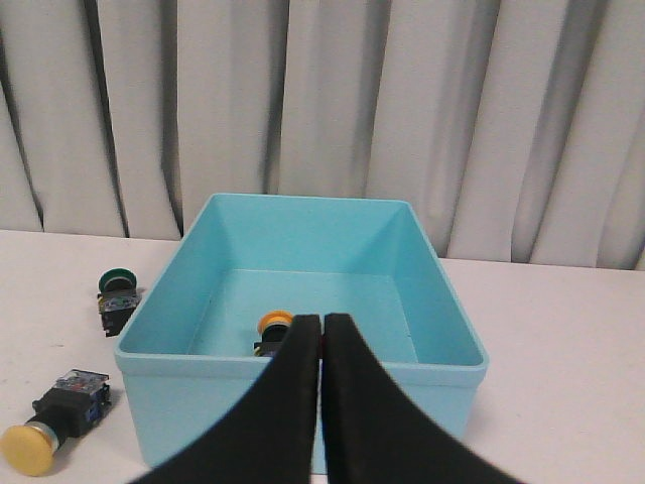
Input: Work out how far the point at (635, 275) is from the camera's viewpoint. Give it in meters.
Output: Around 0.680m
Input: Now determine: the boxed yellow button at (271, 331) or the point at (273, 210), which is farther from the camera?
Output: The point at (273, 210)
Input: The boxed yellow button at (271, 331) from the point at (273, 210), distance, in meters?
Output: Around 0.184m
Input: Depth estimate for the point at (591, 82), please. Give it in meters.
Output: Around 0.568m
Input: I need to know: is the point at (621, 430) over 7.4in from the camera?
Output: Yes
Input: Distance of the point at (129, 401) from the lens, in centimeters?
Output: Around 32.5cm
